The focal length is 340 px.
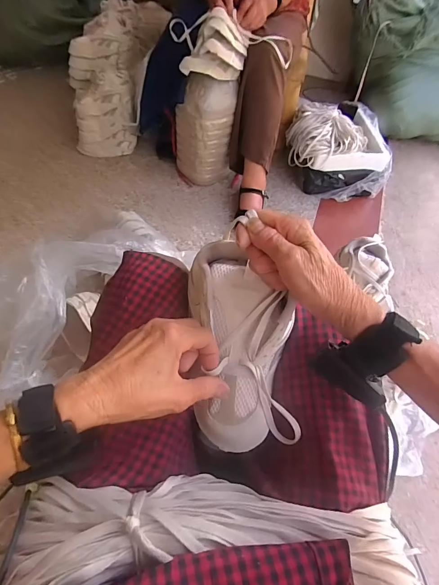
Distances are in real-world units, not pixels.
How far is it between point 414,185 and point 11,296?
4.603 ft

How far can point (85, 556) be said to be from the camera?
26.2 centimetres

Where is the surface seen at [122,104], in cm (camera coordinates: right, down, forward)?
(-32.3, -62.4, 113.2)

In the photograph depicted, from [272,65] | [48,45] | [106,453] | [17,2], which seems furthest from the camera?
[48,45]

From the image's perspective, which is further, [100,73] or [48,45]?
[48,45]

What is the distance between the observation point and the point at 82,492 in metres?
0.305

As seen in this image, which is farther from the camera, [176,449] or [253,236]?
[176,449]

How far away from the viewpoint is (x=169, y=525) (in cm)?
26.8

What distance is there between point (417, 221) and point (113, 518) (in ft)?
4.239

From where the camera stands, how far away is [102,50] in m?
1.126

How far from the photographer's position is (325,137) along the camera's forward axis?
1.093 m

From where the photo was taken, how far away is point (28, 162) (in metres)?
1.232

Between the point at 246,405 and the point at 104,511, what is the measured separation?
0.153m

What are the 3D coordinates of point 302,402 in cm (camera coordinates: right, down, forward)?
(8.5, 11.3, 34.9)

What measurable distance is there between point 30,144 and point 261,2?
93.9cm

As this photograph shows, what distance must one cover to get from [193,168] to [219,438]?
98.9 cm

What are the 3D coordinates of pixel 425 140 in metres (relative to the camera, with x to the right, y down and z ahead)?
(0.860, -0.634, 1.424)

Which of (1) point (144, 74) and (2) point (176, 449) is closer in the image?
(2) point (176, 449)

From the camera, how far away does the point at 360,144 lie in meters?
1.105

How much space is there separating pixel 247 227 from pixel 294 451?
0.751ft

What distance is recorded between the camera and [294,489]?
320 mm

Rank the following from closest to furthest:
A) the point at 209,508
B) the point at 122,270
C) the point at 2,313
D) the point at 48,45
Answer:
the point at 209,508 < the point at 122,270 < the point at 2,313 < the point at 48,45

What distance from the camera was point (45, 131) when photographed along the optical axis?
1357 mm
